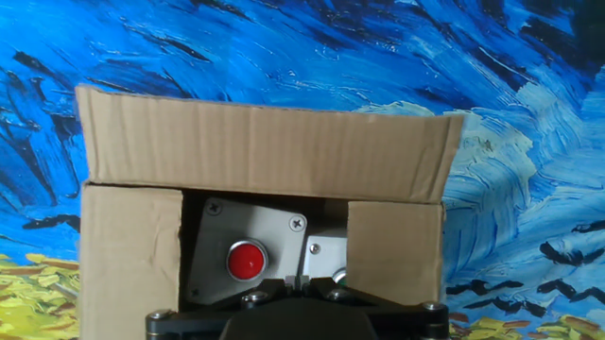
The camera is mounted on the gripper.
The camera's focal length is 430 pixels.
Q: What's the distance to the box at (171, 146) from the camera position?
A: 23.0 cm
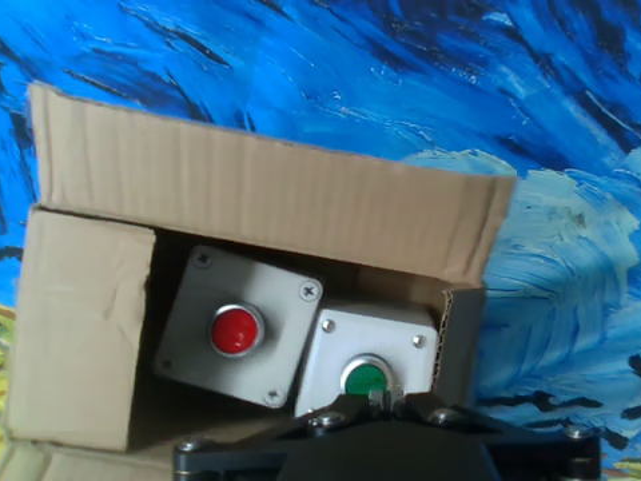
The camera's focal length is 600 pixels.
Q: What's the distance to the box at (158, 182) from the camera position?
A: 25.8 cm
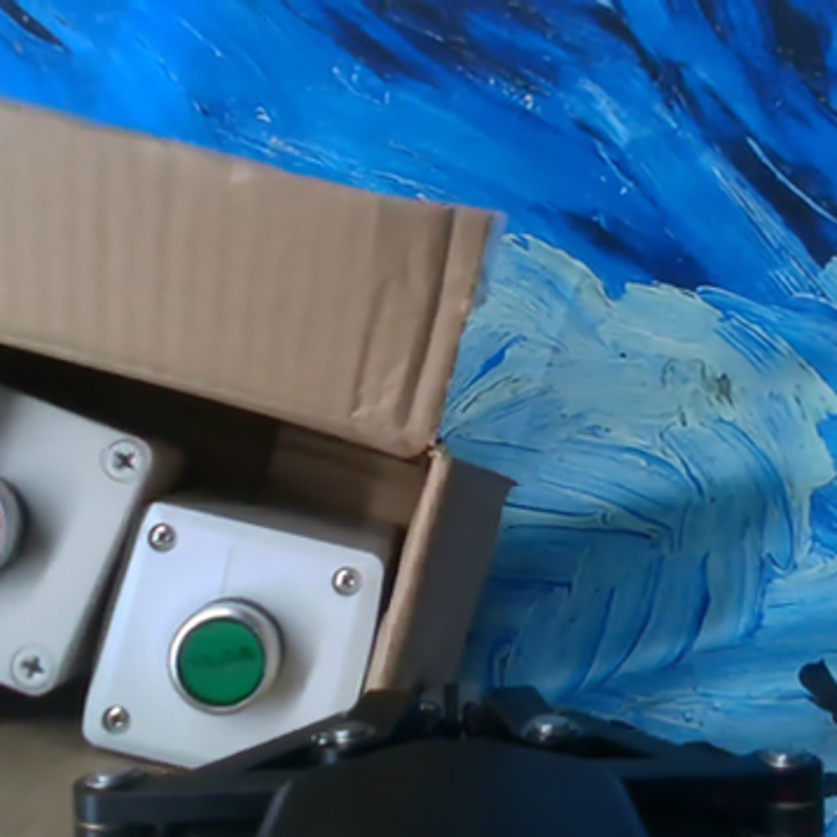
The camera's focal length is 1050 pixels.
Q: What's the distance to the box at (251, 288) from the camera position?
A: 22.1 cm
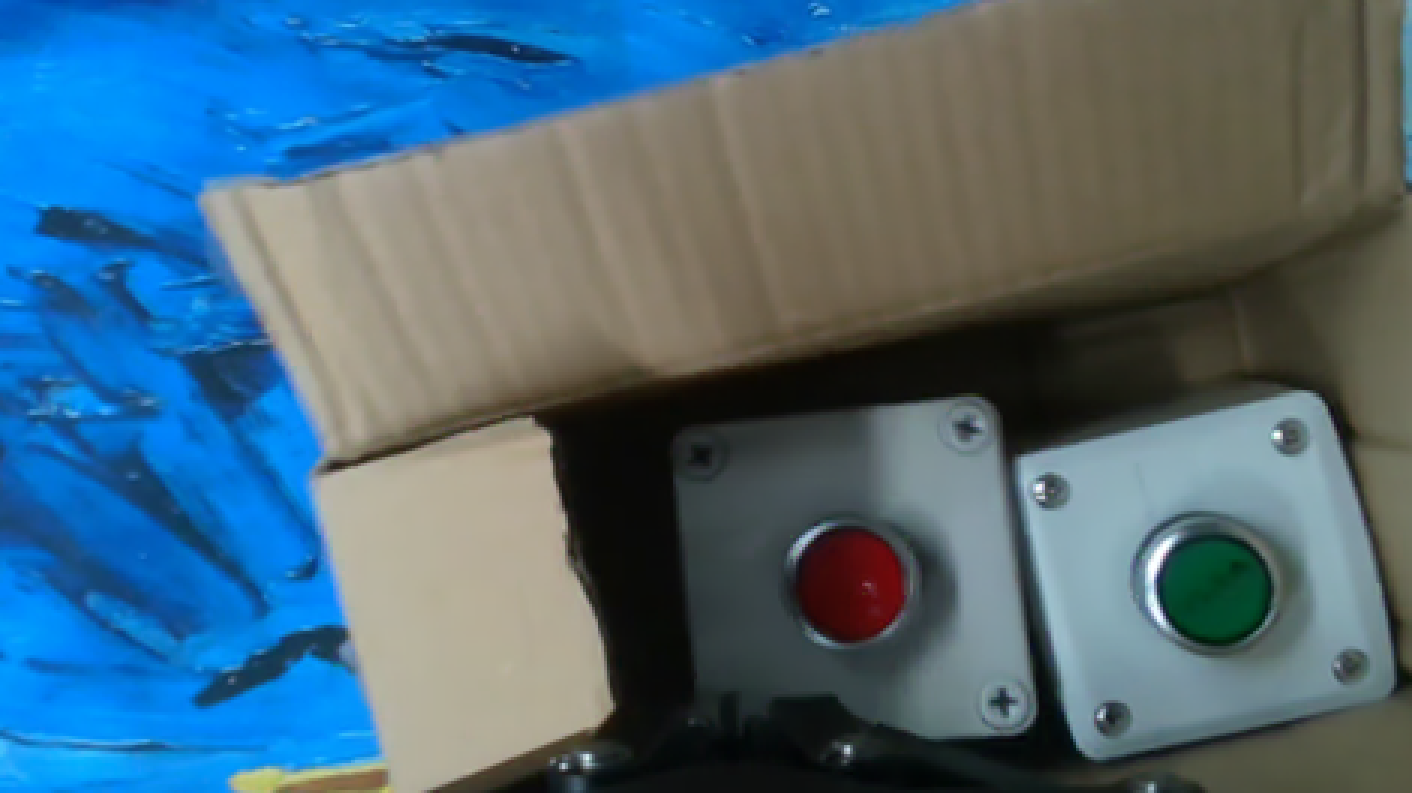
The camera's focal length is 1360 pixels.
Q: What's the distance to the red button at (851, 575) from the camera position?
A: 28.8 cm
